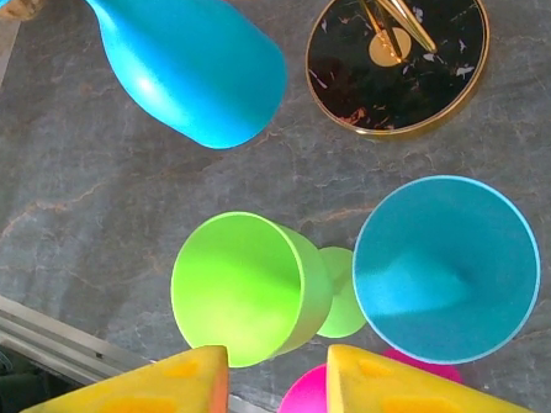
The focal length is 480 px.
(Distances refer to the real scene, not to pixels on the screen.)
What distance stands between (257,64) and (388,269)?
14.1 centimetres

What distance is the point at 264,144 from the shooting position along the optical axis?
1.524ft

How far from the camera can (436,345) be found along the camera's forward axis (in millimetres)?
231

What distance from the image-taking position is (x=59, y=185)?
579 mm

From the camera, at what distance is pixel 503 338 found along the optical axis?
206 millimetres

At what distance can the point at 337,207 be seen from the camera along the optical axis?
421 millimetres

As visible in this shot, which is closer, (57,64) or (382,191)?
(382,191)

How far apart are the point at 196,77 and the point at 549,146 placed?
10.62 inches

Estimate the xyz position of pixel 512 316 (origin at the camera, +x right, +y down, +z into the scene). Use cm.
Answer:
(10.8, 5.0, 22.1)

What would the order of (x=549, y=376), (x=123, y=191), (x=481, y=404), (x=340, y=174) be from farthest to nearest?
1. (x=123, y=191)
2. (x=340, y=174)
3. (x=549, y=376)
4. (x=481, y=404)

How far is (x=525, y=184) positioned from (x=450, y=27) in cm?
13.8

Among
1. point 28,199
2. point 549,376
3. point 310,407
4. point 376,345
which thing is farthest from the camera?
point 28,199

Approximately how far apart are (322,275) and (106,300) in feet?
1.05

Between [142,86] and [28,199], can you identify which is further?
[28,199]

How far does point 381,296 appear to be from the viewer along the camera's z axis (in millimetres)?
262

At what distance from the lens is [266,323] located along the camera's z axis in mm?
328

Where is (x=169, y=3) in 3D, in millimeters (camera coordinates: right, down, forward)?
(-52, -100, 233)

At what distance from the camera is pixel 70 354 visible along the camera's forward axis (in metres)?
0.53

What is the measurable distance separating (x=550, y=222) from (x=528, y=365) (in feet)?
0.34

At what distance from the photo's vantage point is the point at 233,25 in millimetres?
257

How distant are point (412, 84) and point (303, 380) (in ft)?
0.84

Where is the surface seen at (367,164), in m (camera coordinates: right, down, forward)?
(0.080, -0.036, 0.416)

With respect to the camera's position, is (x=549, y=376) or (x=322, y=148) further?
(x=322, y=148)
